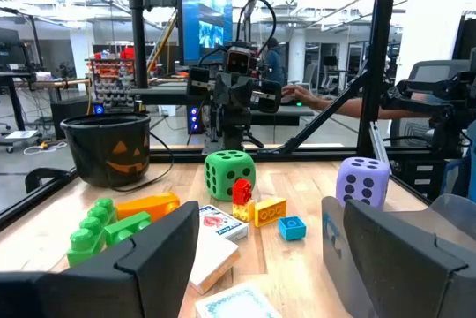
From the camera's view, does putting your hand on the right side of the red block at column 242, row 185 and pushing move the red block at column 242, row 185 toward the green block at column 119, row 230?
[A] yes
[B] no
A
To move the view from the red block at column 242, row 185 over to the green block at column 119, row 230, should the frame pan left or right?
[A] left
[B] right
A
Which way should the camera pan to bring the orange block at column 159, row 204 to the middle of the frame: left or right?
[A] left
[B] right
A
